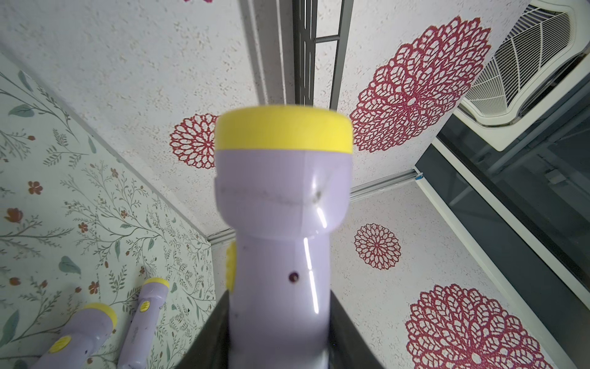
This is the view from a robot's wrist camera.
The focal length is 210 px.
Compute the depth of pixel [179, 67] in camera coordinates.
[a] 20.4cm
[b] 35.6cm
b

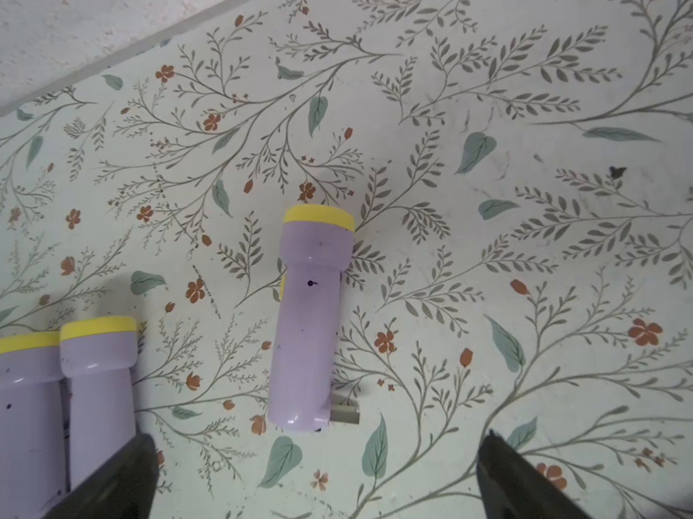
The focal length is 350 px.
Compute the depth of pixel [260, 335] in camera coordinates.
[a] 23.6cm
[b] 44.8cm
a

